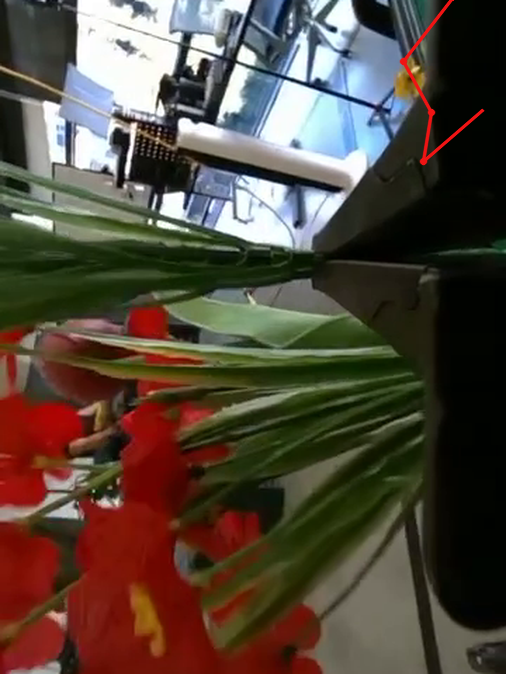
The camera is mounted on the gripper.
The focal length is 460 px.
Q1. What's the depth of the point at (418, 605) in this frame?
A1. 1.51 m

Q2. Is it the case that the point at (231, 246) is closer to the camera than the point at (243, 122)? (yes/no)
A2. yes

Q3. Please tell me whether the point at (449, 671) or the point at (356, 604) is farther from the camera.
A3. the point at (356, 604)

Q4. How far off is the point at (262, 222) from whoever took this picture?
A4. 3.95 m

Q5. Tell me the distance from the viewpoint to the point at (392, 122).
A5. 2.16 m

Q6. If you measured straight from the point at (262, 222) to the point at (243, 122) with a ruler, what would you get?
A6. 0.84 m

